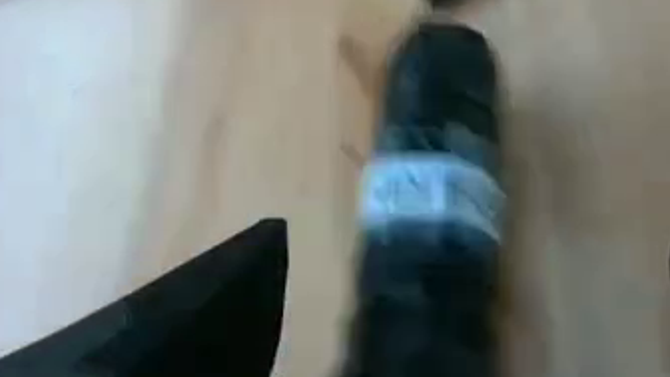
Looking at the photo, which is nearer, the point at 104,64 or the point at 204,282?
the point at 204,282

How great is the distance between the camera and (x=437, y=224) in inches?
4.67

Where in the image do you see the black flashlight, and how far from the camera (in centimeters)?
(433, 198), 12.1 centimeters

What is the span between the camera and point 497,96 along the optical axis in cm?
14.0

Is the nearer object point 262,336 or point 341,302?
point 262,336

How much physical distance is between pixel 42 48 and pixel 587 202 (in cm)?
17.6

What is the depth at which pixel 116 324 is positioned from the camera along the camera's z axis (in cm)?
7.4

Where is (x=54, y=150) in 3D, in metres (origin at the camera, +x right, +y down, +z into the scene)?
(-0.079, -0.011, 0.196)

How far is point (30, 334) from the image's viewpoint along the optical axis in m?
0.168

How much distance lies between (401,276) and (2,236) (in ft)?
0.399

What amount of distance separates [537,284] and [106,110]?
0.132 meters

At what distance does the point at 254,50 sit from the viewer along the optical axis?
0.190 m

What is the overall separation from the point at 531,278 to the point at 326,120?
0.068m

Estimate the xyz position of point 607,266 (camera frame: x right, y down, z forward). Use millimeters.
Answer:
(57, 16, 130)

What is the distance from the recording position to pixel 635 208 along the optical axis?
0.439 feet

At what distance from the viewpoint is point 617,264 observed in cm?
13.0

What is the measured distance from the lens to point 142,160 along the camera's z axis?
0.184 metres

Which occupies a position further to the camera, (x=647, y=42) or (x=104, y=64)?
(x=104, y=64)
